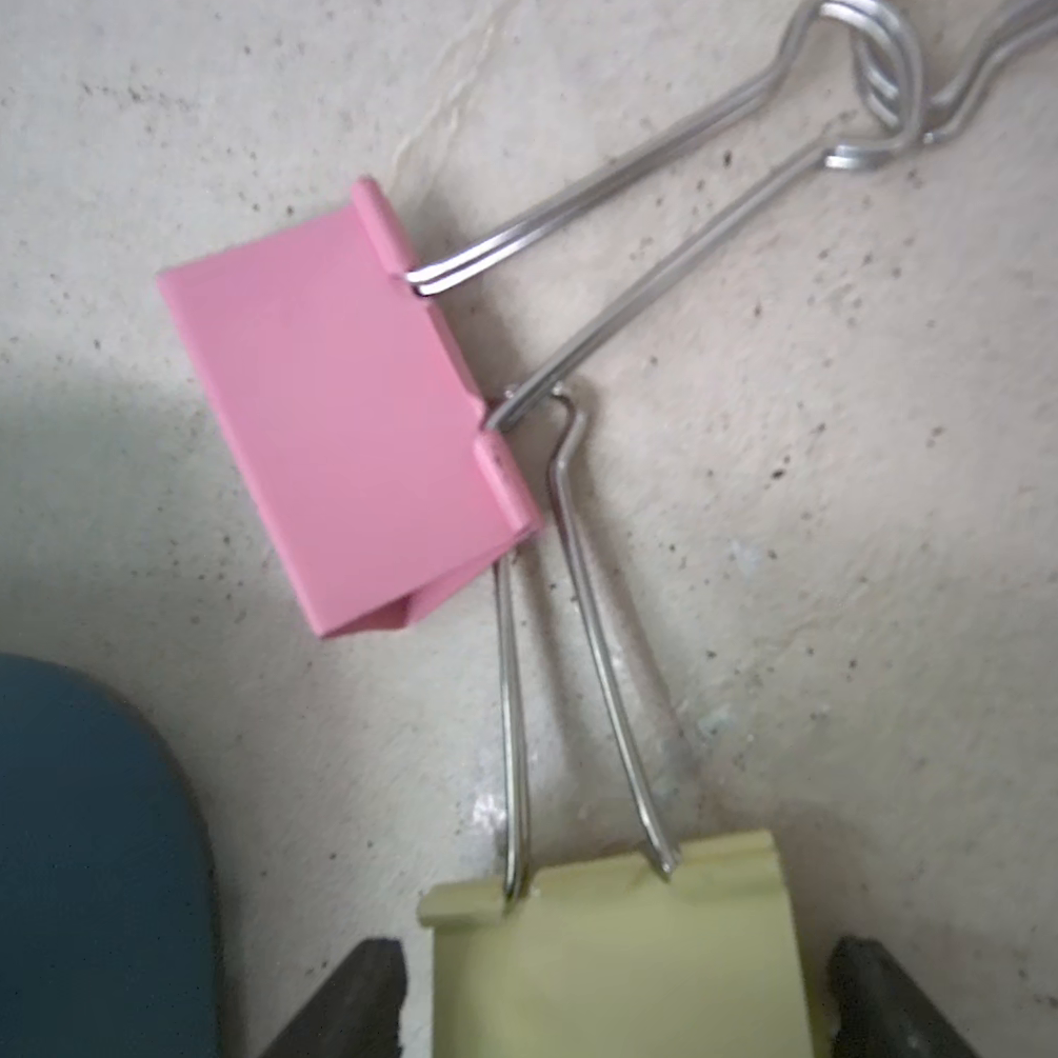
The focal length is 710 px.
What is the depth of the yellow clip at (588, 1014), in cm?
9.2
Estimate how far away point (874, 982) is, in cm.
8.5
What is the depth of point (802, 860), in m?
0.099
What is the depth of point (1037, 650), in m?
0.089
